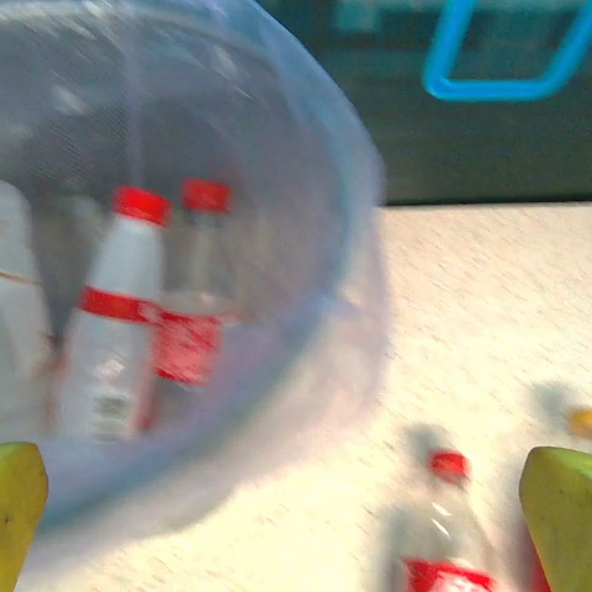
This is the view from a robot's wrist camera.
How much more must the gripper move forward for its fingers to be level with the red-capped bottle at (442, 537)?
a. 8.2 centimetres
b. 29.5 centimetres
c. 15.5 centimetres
c. 15.5 centimetres
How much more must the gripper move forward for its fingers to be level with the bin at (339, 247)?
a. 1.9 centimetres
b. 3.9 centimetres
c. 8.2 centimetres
c. 8.2 centimetres
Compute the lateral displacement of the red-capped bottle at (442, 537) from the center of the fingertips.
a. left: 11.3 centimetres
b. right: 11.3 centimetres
b. right: 11.3 centimetres
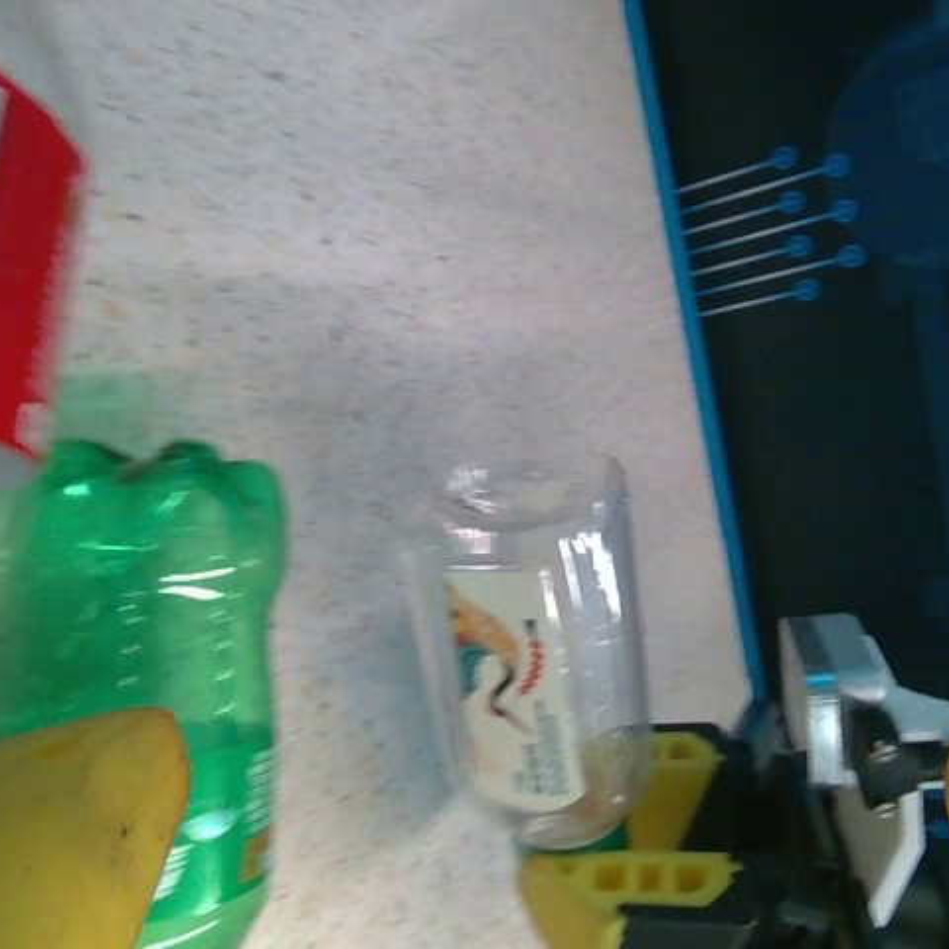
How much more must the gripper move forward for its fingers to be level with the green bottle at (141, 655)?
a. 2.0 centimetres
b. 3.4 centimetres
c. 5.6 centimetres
c. 5.6 centimetres
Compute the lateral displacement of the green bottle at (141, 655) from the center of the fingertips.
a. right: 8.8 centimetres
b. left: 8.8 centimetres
b. left: 8.8 centimetres
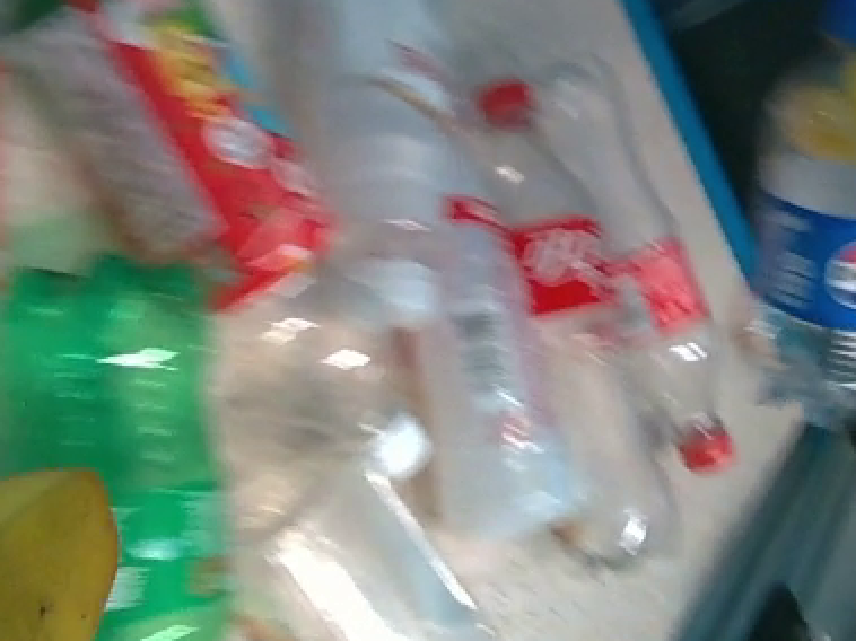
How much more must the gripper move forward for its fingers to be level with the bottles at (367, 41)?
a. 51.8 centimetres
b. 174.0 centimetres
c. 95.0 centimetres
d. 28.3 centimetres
d. 28.3 centimetres
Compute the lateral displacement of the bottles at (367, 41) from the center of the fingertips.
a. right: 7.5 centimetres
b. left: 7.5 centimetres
b. left: 7.5 centimetres
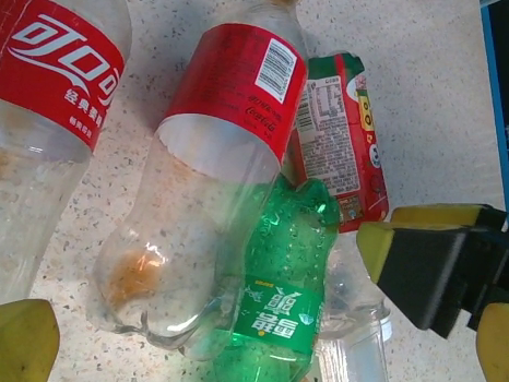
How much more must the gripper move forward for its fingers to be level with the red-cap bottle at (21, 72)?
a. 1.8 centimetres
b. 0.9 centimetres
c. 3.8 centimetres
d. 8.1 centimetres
d. 8.1 centimetres
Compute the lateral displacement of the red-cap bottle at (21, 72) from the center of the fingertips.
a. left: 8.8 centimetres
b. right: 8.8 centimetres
a. left: 8.8 centimetres
